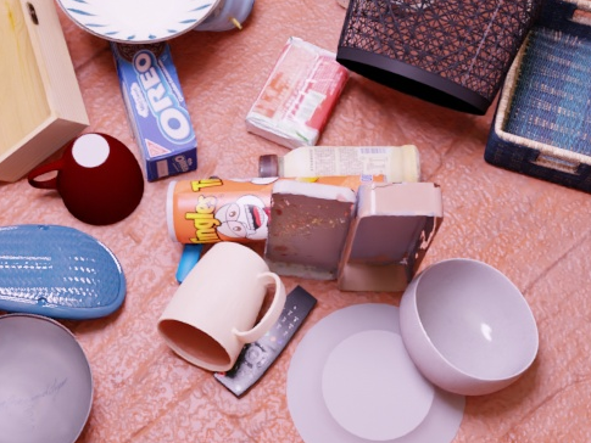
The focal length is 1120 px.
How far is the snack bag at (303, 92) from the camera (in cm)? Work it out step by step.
Opposite edges: (319, 47), (273, 142)
Actual size across the line of sight ~ 11.2 cm
Size in pixels = sqrt((319 - 273)**2 + (142 - 47)**2) = 106 px
Depth = focal length * actual size / size in pixels = 1120 * 11.2 / 106 = 118.3 cm
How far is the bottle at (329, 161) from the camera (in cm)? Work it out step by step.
Opposite edges: (260, 163), (419, 163)
Actual size across the line of sight ~ 16.2 cm
Size in pixels = 419 - 260 = 159 px
Depth = focal length * actual size / size in pixels = 1120 * 16.2 / 159 = 114.1 cm
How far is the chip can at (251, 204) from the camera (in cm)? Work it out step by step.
Opposite edges: (166, 190), (357, 189)
Actual size across the line of sight ~ 18.5 cm
Size in pixels = sqrt((357 - 166)**2 + (190 - 189)**2) = 191 px
Depth = focal length * actual size / size in pixels = 1120 * 18.5 / 191 = 108.5 cm
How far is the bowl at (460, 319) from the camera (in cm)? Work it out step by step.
Opposite edges: (399, 328), (538, 328)
Actual size across the line of sight ~ 13.2 cm
Size in pixels = 538 - 399 = 139 px
Depth = focal length * actual size / size in pixels = 1120 * 13.2 / 139 = 106.4 cm
